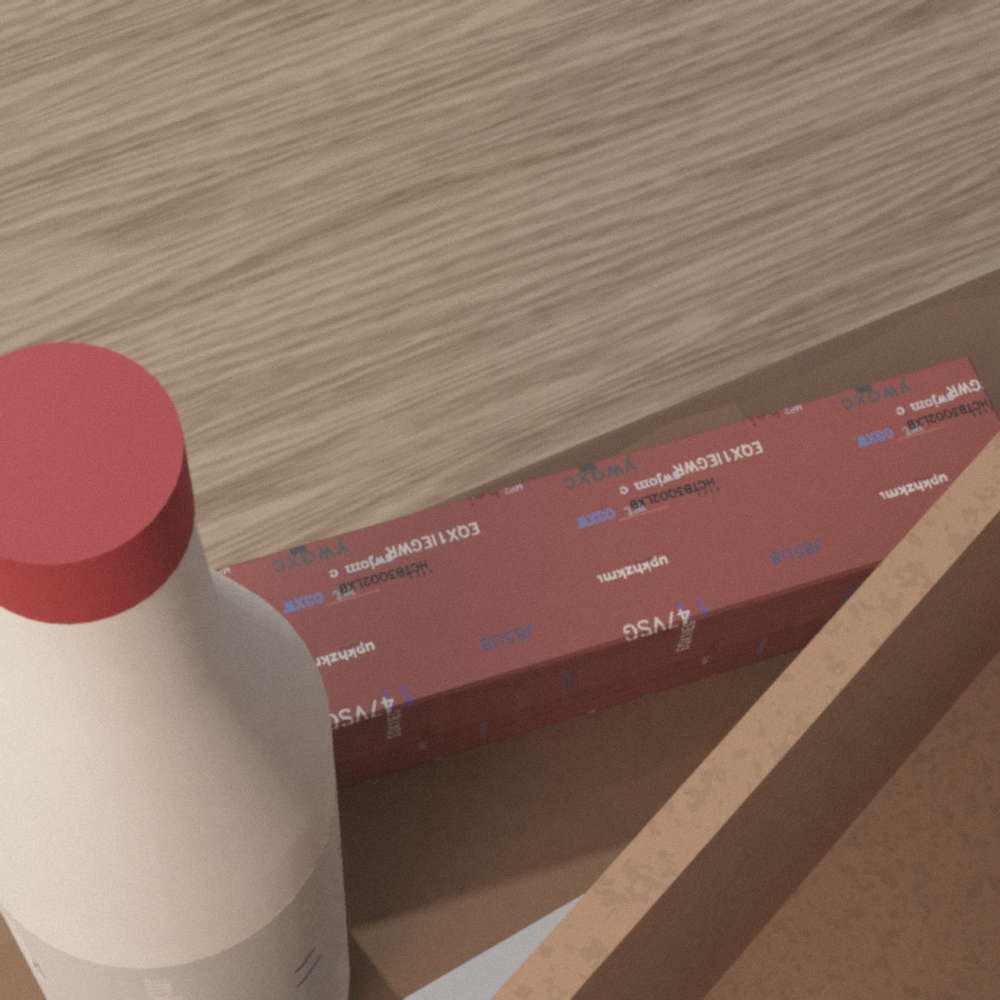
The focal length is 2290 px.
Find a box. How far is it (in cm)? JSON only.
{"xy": [616, 570], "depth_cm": 48.2}
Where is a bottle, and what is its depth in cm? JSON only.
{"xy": [149, 717], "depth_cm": 30.9}
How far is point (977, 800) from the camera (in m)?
0.498
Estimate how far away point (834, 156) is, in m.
1.535
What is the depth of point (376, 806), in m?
0.496
